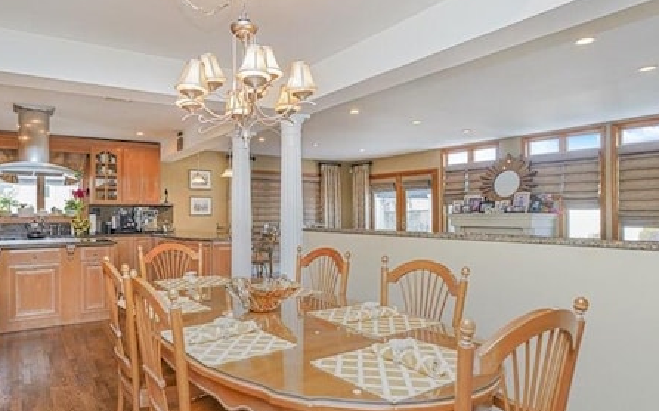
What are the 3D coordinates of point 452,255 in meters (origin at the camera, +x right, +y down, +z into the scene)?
(0.80, 0.32, 3.00)

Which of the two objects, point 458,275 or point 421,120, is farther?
point 421,120

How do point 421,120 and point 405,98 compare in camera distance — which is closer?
point 405,98

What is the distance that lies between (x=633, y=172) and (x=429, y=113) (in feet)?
9.58

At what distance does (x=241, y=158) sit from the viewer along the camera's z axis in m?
4.28

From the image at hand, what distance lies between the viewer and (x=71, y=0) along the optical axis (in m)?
2.25

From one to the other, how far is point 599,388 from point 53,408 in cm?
312

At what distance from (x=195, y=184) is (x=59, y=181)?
2.28 meters

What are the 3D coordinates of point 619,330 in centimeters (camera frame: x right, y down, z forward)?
(135, 58, 223)

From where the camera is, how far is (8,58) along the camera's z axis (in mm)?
2575

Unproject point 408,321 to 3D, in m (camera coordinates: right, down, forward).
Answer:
(0.36, 0.53, 2.10)

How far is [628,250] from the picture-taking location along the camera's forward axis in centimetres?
218

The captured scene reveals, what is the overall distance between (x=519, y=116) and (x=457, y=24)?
3645 mm

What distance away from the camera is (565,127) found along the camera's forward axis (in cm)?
653

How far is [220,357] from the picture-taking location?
5.07 feet

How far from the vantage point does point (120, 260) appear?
589cm

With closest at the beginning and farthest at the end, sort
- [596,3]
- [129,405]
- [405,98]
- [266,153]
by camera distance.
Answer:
[596,3] → [129,405] → [405,98] → [266,153]

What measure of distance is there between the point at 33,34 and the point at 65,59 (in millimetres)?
237

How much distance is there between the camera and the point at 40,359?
356 centimetres

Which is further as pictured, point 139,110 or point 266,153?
point 266,153

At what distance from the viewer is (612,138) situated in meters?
6.23

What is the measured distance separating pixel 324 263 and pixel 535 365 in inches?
80.1

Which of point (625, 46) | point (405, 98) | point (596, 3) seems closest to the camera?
point (596, 3)
